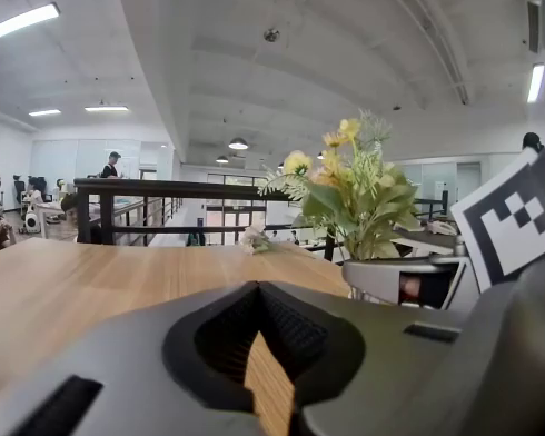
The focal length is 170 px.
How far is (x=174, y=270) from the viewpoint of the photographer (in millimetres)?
434

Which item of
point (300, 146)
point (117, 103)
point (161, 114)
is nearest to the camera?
point (161, 114)

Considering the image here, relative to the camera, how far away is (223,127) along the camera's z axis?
490.4 centimetres

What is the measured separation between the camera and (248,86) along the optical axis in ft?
10.314

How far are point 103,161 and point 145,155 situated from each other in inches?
47.47

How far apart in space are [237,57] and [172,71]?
4.969 ft

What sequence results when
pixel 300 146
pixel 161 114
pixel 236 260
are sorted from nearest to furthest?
pixel 236 260 < pixel 161 114 < pixel 300 146

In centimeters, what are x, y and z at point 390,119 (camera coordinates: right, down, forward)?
(362.1, -279.6, 403.9)

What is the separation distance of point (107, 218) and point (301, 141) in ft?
20.051

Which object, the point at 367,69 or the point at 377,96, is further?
the point at 377,96

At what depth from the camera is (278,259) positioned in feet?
2.031

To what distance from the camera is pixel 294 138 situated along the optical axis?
5597mm

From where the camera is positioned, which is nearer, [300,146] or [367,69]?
[367,69]

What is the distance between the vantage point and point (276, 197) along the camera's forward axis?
947 millimetres

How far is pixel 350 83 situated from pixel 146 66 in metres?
3.975

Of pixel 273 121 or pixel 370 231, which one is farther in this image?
pixel 273 121

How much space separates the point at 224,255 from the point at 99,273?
1.345 ft

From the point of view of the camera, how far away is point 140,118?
129.90 inches

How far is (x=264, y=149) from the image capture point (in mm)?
5570

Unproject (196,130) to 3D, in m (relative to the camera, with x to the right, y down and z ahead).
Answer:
(-2.405, -2.794, 4.582)

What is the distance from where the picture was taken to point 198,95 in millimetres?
3270

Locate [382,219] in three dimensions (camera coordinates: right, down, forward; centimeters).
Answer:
(13.9, 0.4, 19.8)

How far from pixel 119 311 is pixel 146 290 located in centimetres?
8.8
